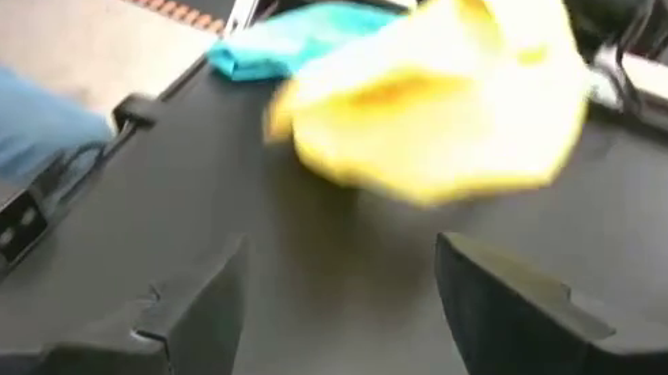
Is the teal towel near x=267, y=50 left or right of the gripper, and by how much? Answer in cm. 4.6 cm to the left.
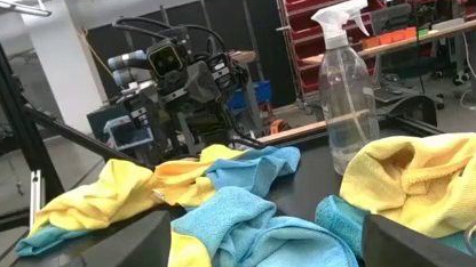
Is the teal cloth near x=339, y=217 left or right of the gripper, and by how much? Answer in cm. 10.2 cm to the right.
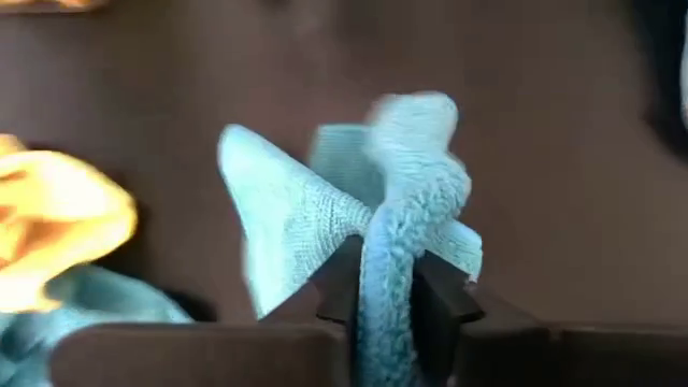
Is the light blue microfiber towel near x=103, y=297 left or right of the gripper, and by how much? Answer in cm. 15.0 cm to the left.
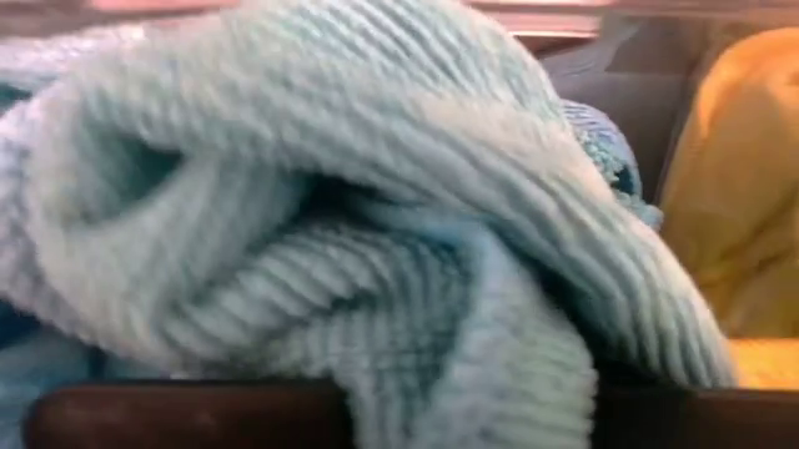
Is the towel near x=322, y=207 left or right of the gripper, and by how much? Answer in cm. 2.3 cm to the left.
